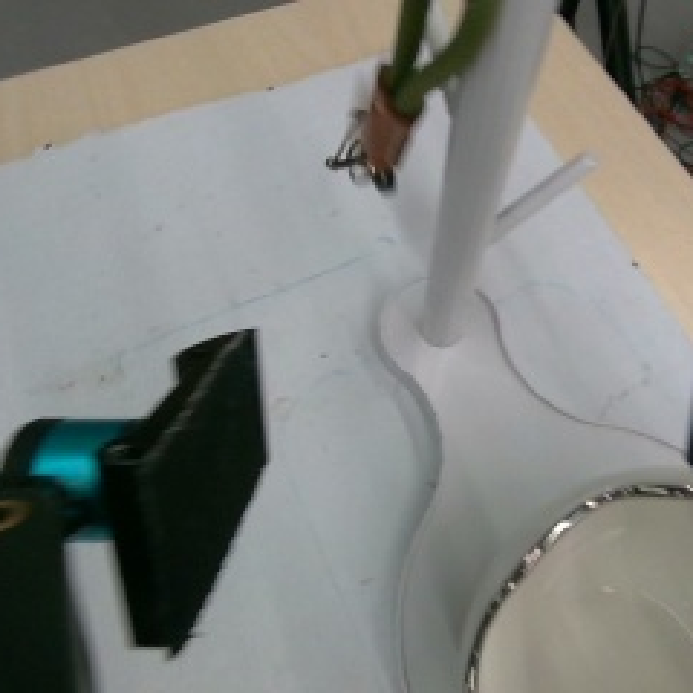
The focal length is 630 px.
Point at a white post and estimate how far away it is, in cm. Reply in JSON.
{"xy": [500, 79], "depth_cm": 15.7}
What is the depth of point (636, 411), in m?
0.298
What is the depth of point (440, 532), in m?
0.256
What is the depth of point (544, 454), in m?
0.272
